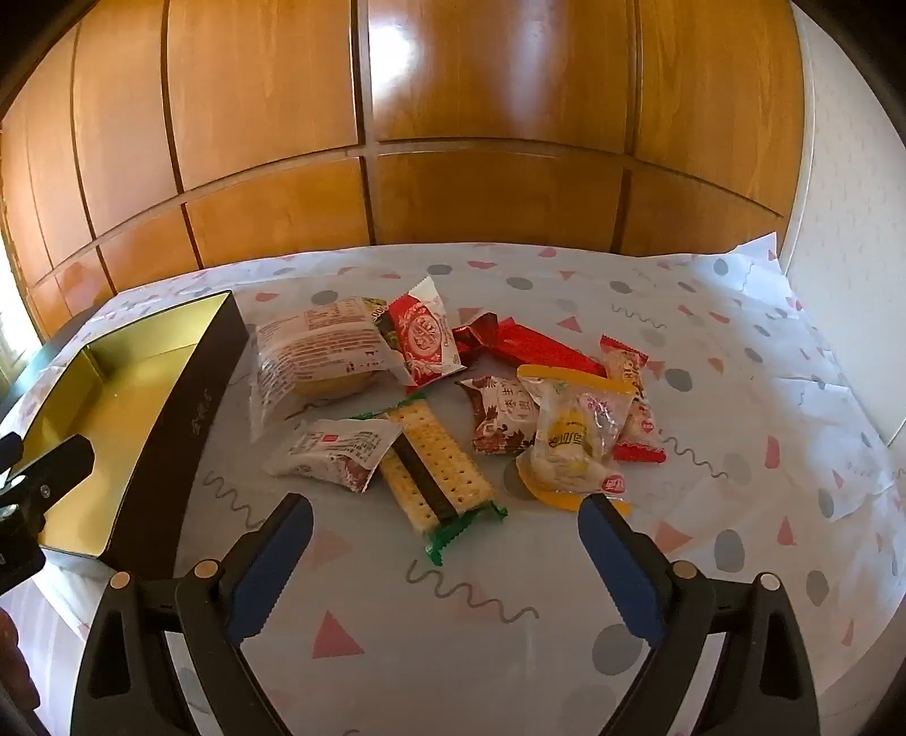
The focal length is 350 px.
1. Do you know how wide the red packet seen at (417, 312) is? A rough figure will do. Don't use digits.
Four centimetres.
